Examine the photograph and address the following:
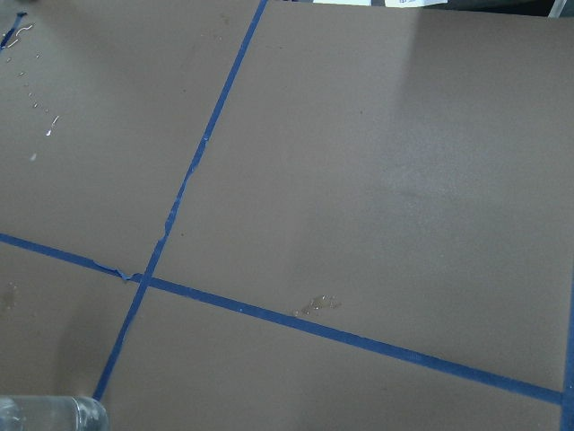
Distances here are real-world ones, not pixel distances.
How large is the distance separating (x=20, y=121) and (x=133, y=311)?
0.336 meters

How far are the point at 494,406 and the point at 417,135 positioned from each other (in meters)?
0.264

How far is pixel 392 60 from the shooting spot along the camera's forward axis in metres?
0.484

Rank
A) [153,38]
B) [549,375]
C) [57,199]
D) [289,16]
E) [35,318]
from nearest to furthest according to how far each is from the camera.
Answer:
[549,375] < [35,318] < [57,199] < [289,16] < [153,38]

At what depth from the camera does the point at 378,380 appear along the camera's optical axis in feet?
1.183

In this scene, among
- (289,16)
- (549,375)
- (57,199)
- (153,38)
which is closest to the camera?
(549,375)

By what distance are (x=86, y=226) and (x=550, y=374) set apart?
48.4 centimetres

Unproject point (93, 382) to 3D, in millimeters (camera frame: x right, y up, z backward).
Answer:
(-192, -167, -409)

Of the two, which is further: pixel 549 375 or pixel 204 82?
pixel 204 82

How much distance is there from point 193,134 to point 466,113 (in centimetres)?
31.0

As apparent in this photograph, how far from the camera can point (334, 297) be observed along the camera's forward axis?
395 mm

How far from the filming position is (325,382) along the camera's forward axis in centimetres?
36.9

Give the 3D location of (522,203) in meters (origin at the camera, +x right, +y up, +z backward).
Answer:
(0.223, 0.010, -0.394)

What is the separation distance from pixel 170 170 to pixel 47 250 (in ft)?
0.556

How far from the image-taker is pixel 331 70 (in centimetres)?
49.6

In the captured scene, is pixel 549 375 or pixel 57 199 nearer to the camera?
pixel 549 375

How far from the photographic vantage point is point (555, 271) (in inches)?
14.40

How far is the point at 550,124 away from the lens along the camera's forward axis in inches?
16.45

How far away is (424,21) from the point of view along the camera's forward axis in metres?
0.496

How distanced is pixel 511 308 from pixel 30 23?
0.761 metres

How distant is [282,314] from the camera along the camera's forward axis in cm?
39.8

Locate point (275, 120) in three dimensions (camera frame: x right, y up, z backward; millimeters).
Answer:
(-14, 109, -485)
